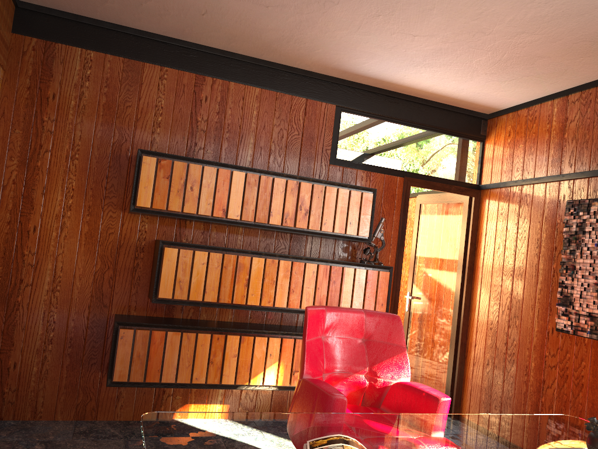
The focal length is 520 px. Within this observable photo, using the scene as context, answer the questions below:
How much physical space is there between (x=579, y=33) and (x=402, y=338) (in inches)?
75.0

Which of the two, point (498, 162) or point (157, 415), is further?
point (498, 162)

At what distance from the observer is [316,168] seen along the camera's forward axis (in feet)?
12.7

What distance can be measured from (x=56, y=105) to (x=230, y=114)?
112 centimetres

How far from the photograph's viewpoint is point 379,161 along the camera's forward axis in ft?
13.4

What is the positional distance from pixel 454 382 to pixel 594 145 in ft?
7.09

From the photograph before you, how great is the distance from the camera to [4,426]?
3.08 meters

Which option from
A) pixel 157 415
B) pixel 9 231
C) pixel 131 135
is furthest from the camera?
pixel 131 135

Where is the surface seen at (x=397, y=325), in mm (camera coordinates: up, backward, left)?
(-539, -2754, -526)

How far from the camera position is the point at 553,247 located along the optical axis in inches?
141

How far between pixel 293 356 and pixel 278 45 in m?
2.08

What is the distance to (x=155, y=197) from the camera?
318 centimetres

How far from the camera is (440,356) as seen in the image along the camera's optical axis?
4482 mm

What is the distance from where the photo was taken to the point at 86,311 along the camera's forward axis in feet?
10.9

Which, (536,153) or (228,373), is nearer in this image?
(228,373)

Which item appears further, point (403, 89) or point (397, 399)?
point (403, 89)

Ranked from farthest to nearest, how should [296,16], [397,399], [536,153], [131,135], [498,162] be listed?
[498,162], [536,153], [131,135], [296,16], [397,399]

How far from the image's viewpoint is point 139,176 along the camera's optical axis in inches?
125

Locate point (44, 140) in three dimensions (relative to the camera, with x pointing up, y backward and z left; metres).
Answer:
(0.53, -3.27, 1.61)

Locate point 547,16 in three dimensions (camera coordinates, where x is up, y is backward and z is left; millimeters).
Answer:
(1071, -2671, -1282)

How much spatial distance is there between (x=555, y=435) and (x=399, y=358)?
84 centimetres

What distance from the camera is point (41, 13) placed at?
3265mm

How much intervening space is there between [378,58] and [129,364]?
8.30 ft
